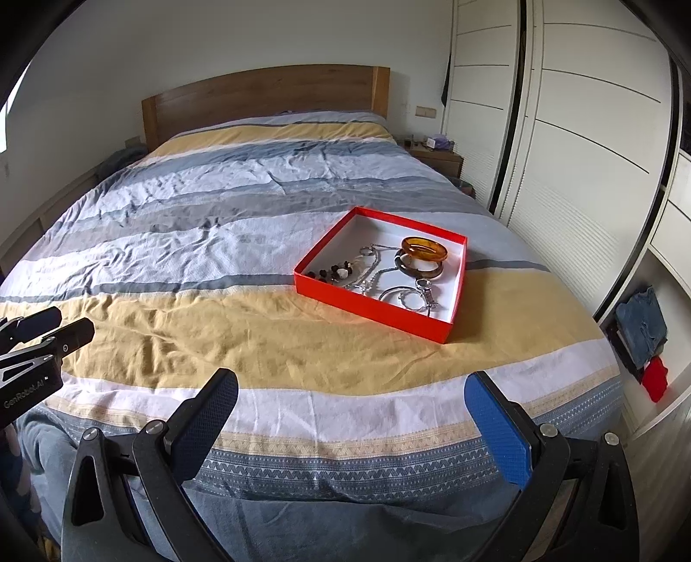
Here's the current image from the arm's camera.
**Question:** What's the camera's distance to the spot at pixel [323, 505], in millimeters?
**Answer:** roughly 168 mm

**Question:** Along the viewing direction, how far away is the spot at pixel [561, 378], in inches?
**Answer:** roughly 9.6 in

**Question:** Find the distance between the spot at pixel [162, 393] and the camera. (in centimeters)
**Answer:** roughly 22.6 cm

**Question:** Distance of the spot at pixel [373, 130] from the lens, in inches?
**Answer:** roughly 51.8 in

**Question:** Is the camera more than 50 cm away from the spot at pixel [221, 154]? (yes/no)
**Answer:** yes

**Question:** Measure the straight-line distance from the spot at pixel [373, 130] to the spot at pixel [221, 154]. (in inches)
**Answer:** roughly 33.1 in

